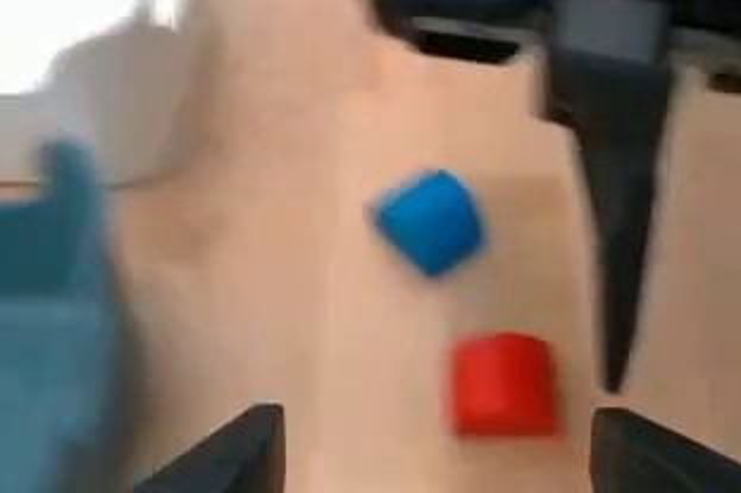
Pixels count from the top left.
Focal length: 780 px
Is the red block seen at (501,363) too wide for fingers limited to a 0.02 meters opening? Return a boolean.

True

In this wrist photo, which way must the red block seen at (501,363) be shifted sideways to sit at the horizontal centre?

Left

